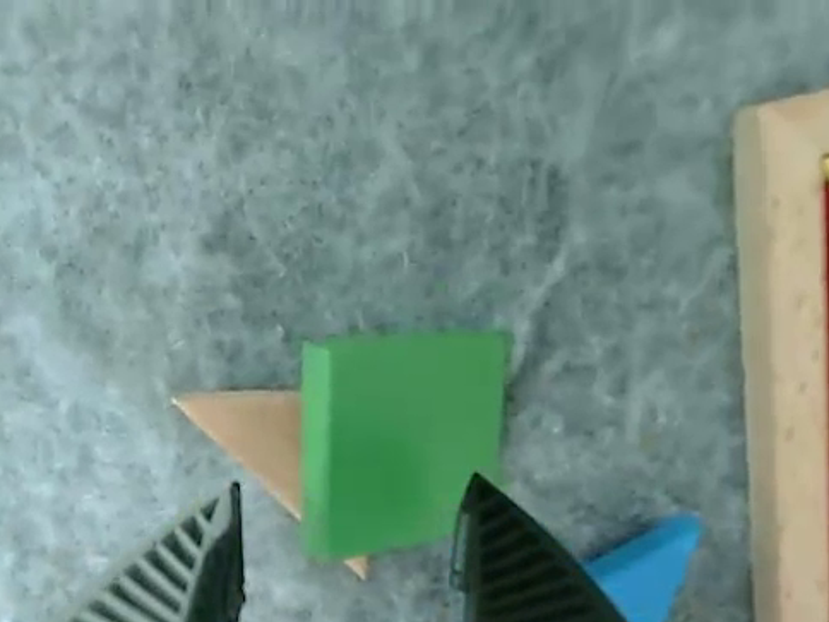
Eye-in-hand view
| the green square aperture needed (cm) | 3 |
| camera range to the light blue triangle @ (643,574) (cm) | 13 |
